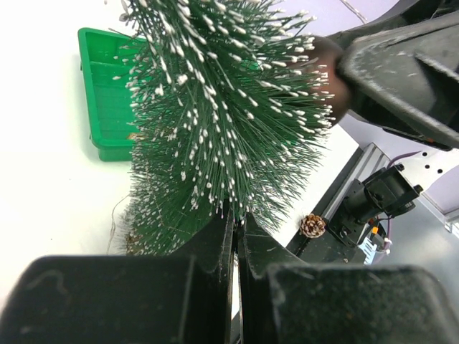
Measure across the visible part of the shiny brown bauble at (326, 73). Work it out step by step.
True size ≈ 3.9 cm
Opposite edges: (317, 36), (338, 121)
Apparent size = √((338 - 317)² + (121 - 36)²) = 88 px
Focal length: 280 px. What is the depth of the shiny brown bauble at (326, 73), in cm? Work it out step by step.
Depth = focal length × true size / apparent size = 280 × 3.9 / 88 = 12.4 cm
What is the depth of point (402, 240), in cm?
65.0
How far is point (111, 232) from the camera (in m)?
0.371
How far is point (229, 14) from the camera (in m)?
0.095
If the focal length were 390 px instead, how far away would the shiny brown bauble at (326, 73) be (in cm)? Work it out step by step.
Depth = focal length × true size / apparent size = 390 × 3.9 / 88 = 17.3 cm
